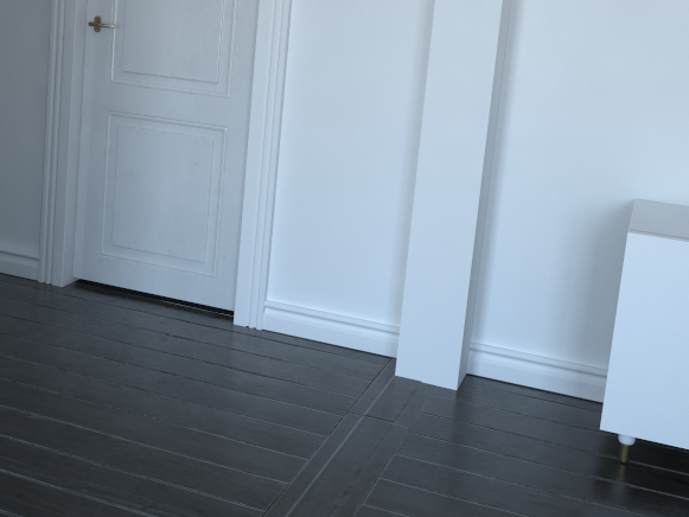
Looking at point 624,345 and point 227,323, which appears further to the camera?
point 227,323

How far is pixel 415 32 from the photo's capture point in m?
3.74

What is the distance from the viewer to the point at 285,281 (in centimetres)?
412

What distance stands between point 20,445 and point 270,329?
1.34 m

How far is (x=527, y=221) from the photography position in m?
3.78

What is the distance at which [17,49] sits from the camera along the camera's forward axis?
13.9 feet

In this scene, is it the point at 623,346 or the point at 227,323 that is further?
the point at 227,323

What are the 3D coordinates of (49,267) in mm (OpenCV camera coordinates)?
(-1261, 42, 4401)

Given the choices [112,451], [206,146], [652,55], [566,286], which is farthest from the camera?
[206,146]

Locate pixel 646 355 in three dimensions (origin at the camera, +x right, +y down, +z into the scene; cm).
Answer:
(88, 27, 320)

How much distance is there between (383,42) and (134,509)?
1898 millimetres

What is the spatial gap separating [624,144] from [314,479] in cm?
156

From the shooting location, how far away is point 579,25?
3576 millimetres

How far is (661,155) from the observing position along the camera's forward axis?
3.60 m

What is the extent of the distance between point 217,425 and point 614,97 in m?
1.71

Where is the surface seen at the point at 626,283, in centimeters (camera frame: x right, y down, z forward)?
(82, 7, 317)

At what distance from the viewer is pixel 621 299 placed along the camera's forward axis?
3188 mm

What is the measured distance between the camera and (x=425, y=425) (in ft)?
11.4

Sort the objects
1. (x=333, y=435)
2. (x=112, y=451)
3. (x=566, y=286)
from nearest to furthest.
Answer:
(x=112, y=451)
(x=333, y=435)
(x=566, y=286)

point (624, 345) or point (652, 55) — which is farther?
point (652, 55)

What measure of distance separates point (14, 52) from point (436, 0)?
6.13ft

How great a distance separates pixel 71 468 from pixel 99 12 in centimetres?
203

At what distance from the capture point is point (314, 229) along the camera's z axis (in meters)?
4.03
